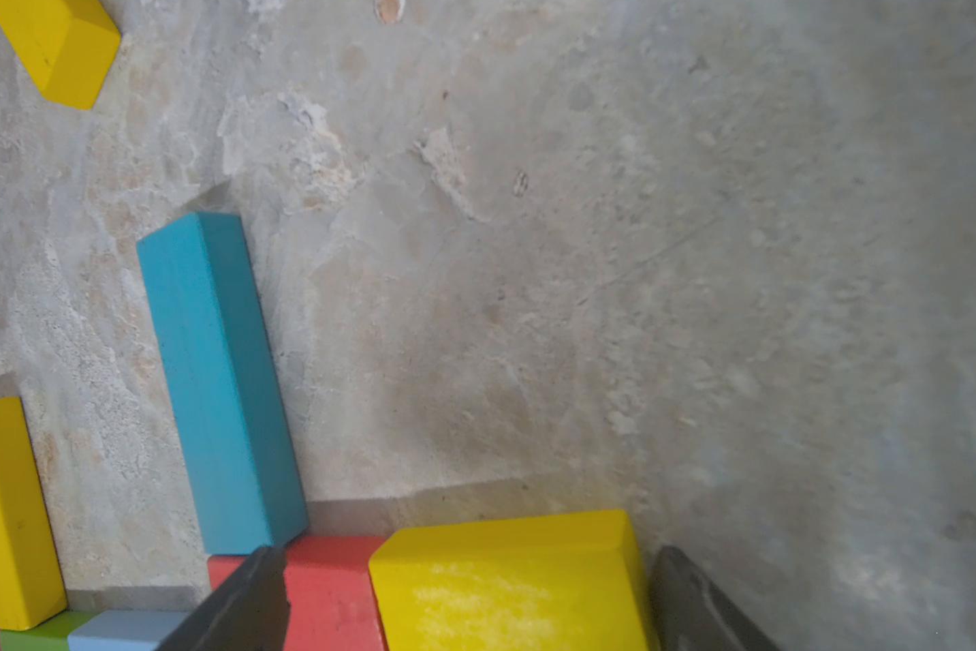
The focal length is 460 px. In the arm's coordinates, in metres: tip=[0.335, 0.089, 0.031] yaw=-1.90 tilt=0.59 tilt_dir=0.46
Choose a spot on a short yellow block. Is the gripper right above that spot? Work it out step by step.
Short yellow block: at (515, 594)
Spot straight below the gripper: (472, 558)
Offset right in the image ≈ 0.010 m
Offset up in the image ≈ -0.005 m
Image right, in the arm's axes = (cos(yaw), sin(yaw)) = (cos(-1.90), sin(-1.90)) = (-0.323, -0.946)
Image up, in the arm's axes = (-sin(yaw), cos(yaw)) = (0.946, -0.323)
Move = offset right · image right + offset up · image up = 0.010 · (-0.323, -0.946) + (-0.005) · (0.946, -0.323) = (-0.008, -0.008) m
New position = tip + move = (0.335, 0.089) + (-0.008, -0.008) = (0.327, 0.081) m
Distance to move = √((-0.008)² + (-0.008)²) = 0.011 m
Lined up (within 0.02 m)? 0.011 < 0.02, so yes
